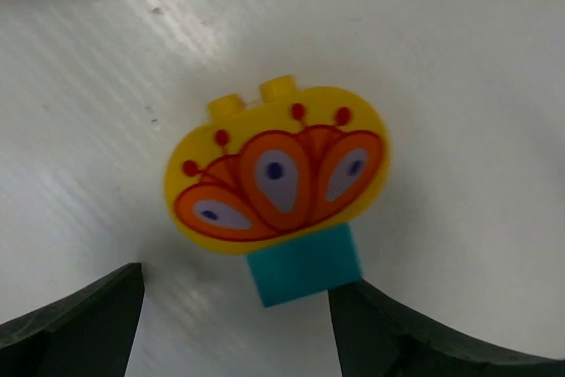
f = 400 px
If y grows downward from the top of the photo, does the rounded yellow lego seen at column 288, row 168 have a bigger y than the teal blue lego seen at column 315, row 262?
No.
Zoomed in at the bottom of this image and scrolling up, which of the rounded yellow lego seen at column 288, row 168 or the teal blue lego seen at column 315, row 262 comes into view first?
The teal blue lego.
